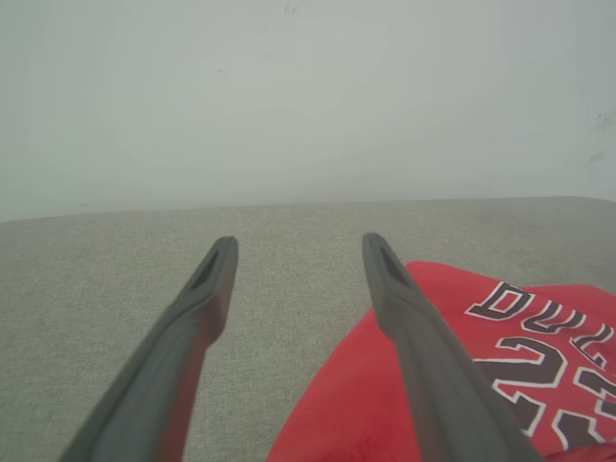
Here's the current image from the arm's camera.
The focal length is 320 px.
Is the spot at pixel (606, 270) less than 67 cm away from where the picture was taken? Yes
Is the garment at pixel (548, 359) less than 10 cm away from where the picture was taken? No
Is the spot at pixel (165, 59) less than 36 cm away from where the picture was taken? No
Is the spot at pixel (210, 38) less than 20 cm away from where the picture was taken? No
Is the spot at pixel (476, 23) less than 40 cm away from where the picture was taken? No
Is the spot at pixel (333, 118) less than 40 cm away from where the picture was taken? No
